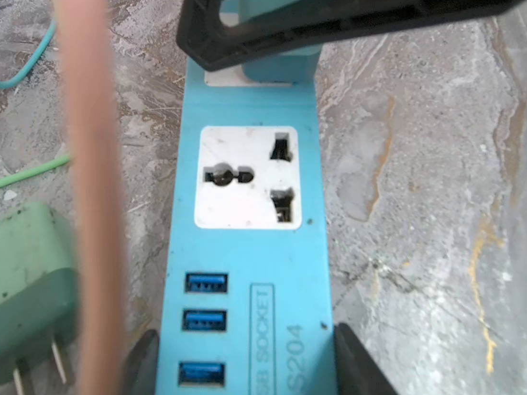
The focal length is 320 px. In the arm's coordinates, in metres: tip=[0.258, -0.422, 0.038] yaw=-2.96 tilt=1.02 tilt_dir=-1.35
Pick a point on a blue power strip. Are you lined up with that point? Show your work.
Blue power strip: pixel (285, 262)
Going straight down, the gripper lands at: (245, 339)
Gap right in the picture ~ 0.013 m
Gap up in the picture ~ 0.017 m
Picture right, in the arm's axes = (cos(yaw), sin(yaw)) = (cos(-2.96), sin(-2.96)) = (-0.984, -0.181)
Picture up, in the arm's axes = (-sin(yaw), cos(yaw)) = (0.181, -0.984)
Move = gap right * picture right + gap up * picture up = 0.013 * (-0.984, -0.181) + 0.017 * (0.181, -0.984) = (-0.010, -0.019) m
Target = tip + move = (0.258, -0.422) + (-0.010, -0.019) = (0.248, -0.441) m
Distance to move = sqrt((-0.010)**2 + (-0.019)**2) = 0.021 m
Lined up (within 0.02 m)? 0.021 >= 0.02, so no
